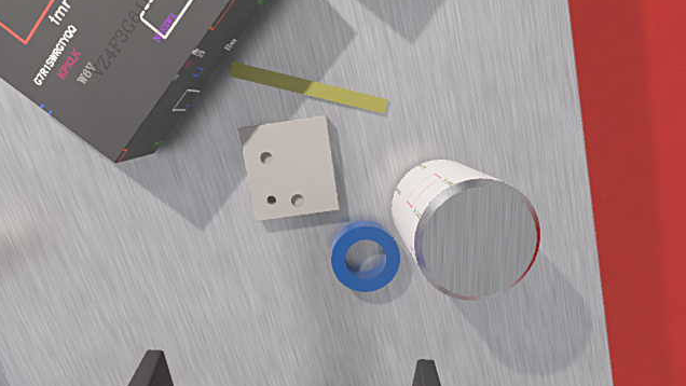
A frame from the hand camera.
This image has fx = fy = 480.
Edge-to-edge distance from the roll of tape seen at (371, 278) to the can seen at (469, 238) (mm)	6mm
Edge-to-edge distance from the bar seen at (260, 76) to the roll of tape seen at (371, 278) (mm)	84mm
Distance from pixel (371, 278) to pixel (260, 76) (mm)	174mm
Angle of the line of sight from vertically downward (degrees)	10 deg
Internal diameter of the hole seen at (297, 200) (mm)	10mm
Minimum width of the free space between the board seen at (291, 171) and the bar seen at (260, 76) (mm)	11mm
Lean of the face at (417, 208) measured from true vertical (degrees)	0 deg
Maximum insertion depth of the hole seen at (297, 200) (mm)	4mm
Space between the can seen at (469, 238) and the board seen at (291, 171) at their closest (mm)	41mm
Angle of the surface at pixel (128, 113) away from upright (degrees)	90 deg
